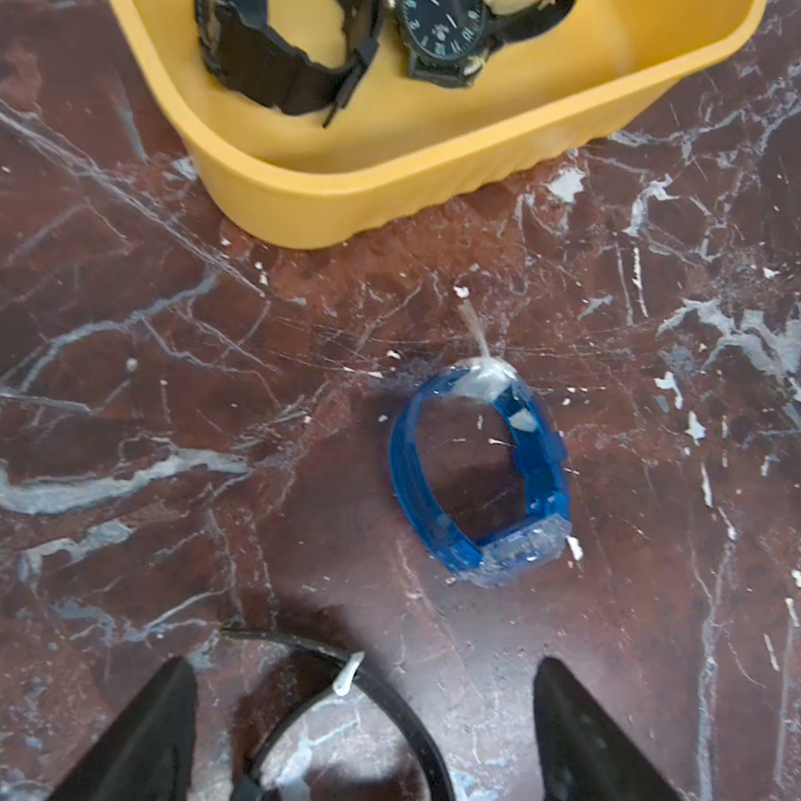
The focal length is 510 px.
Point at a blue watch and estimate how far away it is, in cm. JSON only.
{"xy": [486, 561], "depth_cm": 17.1}
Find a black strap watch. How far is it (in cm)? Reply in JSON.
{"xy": [249, 56], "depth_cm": 18.1}
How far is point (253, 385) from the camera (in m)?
0.198
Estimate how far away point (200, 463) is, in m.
0.190
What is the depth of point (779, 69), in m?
0.287
